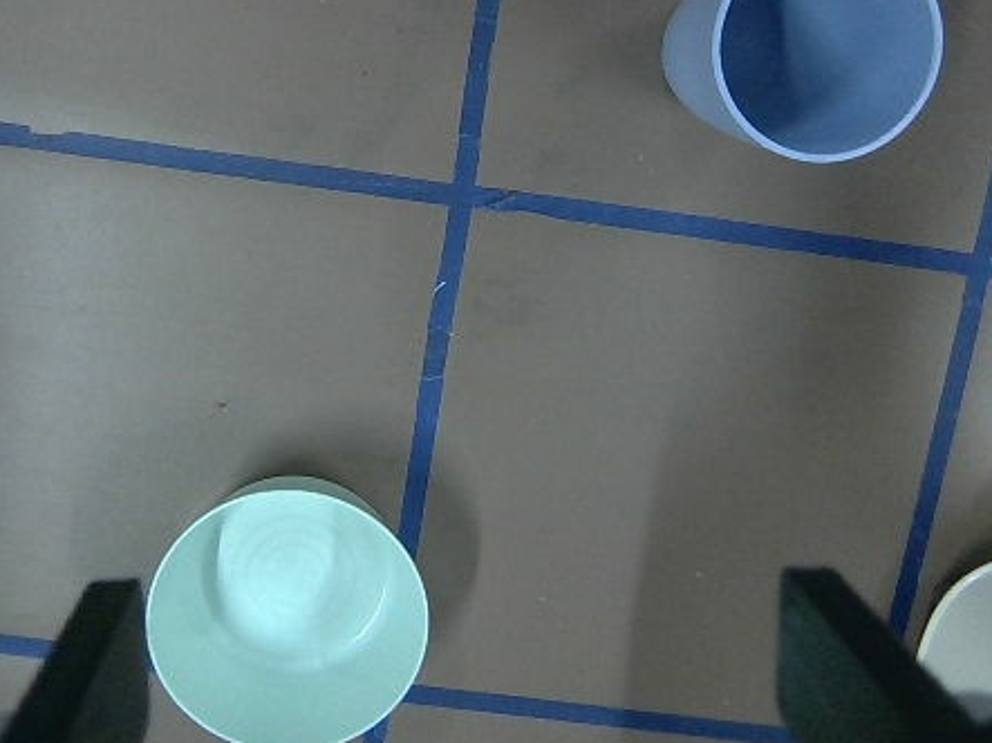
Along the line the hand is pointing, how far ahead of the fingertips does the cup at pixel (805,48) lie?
10.8 in
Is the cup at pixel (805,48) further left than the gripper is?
no
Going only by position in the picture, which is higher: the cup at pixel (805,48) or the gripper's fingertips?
the cup at pixel (805,48)
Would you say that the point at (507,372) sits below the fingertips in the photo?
no
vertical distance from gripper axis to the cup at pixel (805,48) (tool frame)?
4.0 in up
